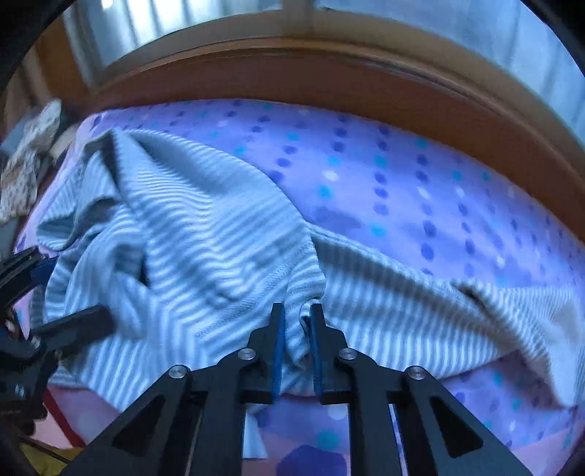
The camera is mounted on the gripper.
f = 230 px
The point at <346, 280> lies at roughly 13 centimeters from the camera.
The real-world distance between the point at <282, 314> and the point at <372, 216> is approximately 10 centimeters.
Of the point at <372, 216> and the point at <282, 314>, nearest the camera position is the point at <282, 314>.
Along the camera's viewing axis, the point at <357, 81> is 21 centimeters out.
